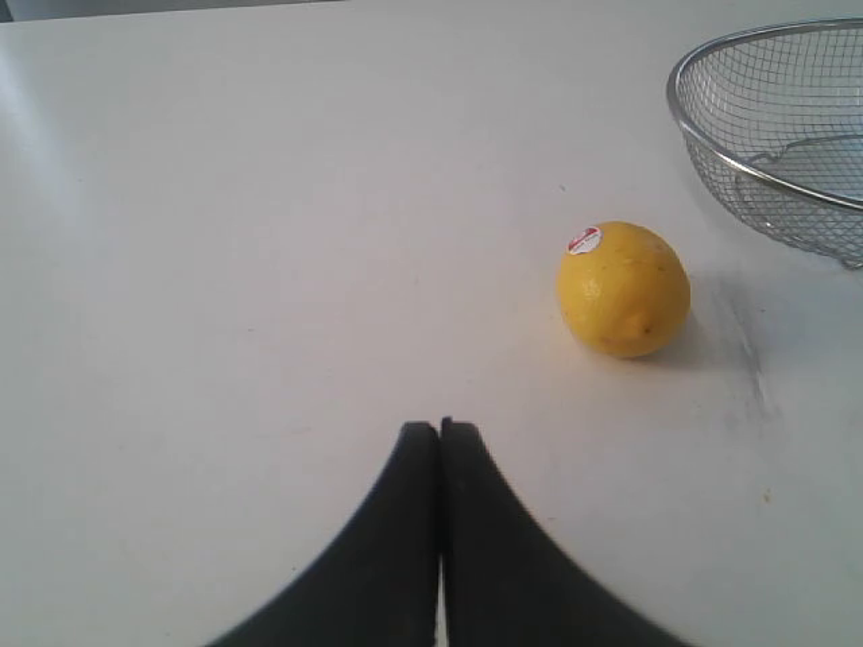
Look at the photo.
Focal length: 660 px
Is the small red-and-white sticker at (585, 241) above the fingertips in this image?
yes
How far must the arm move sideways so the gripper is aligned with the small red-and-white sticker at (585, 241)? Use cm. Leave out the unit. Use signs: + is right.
+6.6
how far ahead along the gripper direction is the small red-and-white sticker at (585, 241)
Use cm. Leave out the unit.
17.5
